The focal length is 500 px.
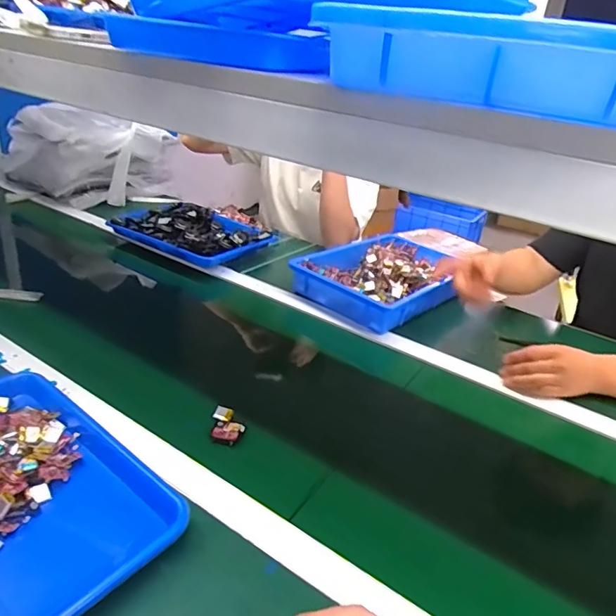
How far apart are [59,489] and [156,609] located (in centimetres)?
16.4

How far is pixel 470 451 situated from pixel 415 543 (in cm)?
76.6

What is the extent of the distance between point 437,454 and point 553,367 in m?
0.610

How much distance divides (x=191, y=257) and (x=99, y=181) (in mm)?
424

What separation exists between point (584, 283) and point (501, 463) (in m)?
0.467

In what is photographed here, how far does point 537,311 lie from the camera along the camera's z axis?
7.249ft

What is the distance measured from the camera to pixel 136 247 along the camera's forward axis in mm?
1257

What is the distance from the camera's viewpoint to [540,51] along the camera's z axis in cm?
25.1

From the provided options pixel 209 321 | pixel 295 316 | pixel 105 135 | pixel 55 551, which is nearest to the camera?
pixel 55 551

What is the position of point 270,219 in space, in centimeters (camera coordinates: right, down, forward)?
(-10.2, -24.0, 135.1)

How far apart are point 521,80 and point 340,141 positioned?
11.8 centimetres

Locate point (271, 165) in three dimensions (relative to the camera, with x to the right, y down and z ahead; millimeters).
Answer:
(-95, -365, 1275)

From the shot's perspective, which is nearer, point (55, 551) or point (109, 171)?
point (55, 551)

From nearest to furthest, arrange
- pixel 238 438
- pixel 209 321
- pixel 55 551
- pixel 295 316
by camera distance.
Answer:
1. pixel 55 551
2. pixel 238 438
3. pixel 295 316
4. pixel 209 321

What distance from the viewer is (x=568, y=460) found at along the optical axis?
1.129 metres

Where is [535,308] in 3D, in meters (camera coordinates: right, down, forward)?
(1.009, 0.002, 2.208)

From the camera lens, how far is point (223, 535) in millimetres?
486

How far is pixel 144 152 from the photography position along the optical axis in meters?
1.270

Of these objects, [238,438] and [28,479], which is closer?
[28,479]

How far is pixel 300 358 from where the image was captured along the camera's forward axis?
135.2 cm

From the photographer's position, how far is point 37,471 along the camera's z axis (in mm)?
503

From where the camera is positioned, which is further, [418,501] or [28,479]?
[418,501]

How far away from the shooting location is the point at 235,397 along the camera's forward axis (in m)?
2.134
